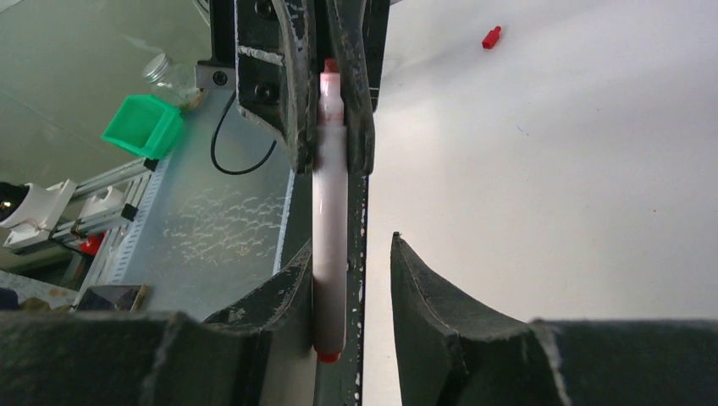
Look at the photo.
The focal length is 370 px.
Say the depth of the surface at (69,275).
A. 1807 millimeters
B. 897 millimeters
Answer: A
From the camera, how far is the surface at (640,185)?
A. 1426 millimeters
B. 327 millimeters
C. 2978 millimeters
D. 682 millimeters
Answer: B
closer one? the surface at (74,364) / the surface at (405,125)
A. the surface at (74,364)
B. the surface at (405,125)
Answer: A
Find the depth of the surface at (69,108).
A. 1185 millimeters
B. 2331 millimeters
C. 1662 millimeters
Answer: A
Tell me how far into the scene the surface at (259,186) sits, measured from the camera.
A. 345 millimeters
B. 572 millimeters
Answer: B
Guess how far the surface at (254,172) is from the lens.
A. 597 millimeters
B. 380 millimeters
Answer: A
Give the 3D distance separating the surface at (405,125) and the surface at (640,185).
A. 423 millimeters
B. 274 millimeters
Answer: B
Kindly provide the distance between the surface at (69,108) and the surface at (69,275).
A. 255 millimeters
B. 517 millimeters
C. 1048 millimeters
Answer: C
